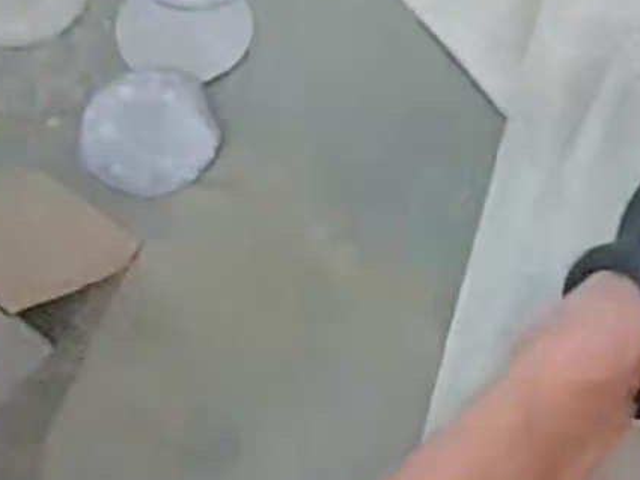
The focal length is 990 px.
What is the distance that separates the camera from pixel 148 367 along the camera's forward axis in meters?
0.839

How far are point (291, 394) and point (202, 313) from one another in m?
0.113

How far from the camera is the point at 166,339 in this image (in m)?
0.848

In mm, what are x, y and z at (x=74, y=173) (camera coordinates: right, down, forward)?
(-211, -57, 909)

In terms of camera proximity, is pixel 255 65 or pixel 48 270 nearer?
pixel 48 270

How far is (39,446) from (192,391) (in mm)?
128

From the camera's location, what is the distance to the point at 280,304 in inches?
35.56

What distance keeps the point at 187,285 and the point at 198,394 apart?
3.69 inches

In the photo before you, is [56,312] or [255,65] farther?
[255,65]

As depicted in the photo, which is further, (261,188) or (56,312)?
(261,188)

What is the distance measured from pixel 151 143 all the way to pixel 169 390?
20.9 cm

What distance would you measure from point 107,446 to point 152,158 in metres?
0.240

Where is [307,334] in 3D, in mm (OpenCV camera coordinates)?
(-10, 87, 915)

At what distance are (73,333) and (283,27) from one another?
32.8 cm

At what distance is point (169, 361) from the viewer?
0.849 meters

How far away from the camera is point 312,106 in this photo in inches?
35.78

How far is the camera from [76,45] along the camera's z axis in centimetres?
91.5

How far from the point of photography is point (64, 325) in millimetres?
800

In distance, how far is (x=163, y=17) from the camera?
3.044ft

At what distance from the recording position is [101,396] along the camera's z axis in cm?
81.3

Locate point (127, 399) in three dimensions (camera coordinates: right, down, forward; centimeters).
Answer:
(-15.2, 12.9, 82.6)
